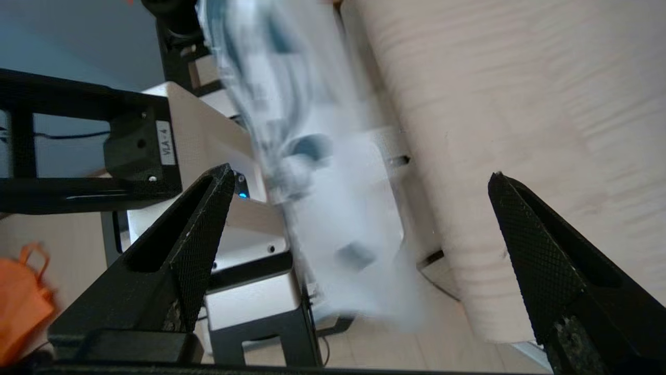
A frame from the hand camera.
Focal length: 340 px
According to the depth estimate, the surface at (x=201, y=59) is 61.7 cm from the camera.
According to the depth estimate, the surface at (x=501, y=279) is 27.0 cm from the camera.
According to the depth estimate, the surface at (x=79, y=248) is 152.2 cm from the camera.
